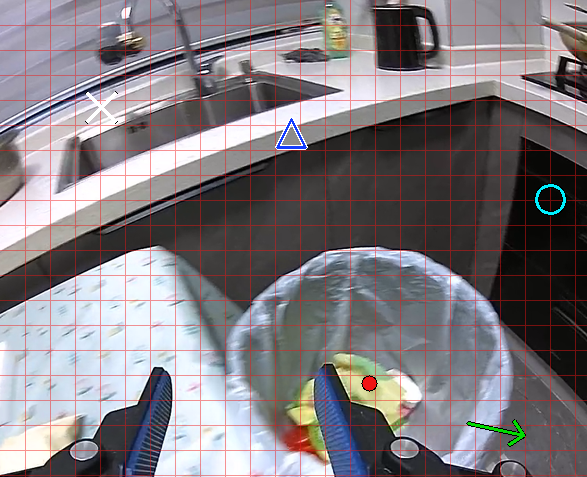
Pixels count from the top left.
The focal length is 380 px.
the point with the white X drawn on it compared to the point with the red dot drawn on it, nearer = The point with the red dot drawn on it
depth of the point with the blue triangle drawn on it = 589 mm
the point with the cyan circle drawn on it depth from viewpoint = 766 mm
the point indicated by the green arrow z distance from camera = 833 mm
